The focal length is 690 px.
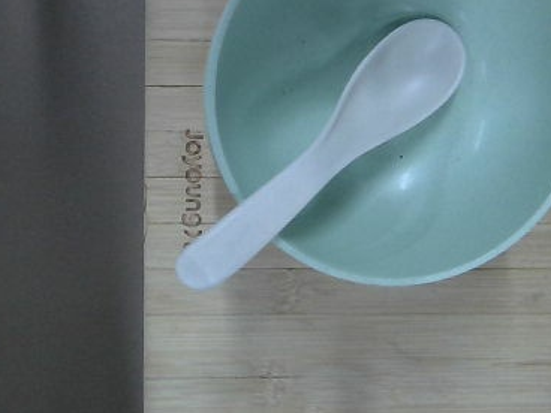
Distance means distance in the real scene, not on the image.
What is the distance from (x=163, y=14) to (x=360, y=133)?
0.422ft

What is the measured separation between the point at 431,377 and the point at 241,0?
0.217 meters

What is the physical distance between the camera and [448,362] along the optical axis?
0.352 meters

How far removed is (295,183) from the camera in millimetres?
244

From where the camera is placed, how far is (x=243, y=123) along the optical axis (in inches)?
10.11

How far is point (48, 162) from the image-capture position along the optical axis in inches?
13.57

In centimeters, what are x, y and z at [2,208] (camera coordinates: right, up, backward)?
(-13.7, -0.1, -34.4)

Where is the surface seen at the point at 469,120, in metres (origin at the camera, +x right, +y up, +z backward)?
(0.080, 0.036, -0.288)

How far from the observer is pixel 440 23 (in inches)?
10.97

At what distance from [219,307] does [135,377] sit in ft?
0.186

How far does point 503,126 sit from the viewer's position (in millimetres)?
278

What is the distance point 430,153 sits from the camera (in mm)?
293

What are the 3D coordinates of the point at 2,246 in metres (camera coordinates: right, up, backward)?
(-0.137, -0.020, -0.345)

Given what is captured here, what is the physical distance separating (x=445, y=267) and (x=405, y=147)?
0.204ft

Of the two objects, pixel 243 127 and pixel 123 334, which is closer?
pixel 243 127

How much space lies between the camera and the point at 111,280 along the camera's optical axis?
0.349m

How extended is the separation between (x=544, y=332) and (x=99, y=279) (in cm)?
22.3

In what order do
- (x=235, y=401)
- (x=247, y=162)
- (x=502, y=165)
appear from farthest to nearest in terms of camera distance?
1. (x=235, y=401)
2. (x=502, y=165)
3. (x=247, y=162)

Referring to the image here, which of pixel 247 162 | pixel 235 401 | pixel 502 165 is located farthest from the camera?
pixel 235 401

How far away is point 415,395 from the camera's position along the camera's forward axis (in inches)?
13.85

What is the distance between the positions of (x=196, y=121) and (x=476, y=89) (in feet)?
0.433

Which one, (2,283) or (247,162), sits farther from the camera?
(2,283)

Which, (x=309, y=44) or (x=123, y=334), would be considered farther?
(x=123, y=334)
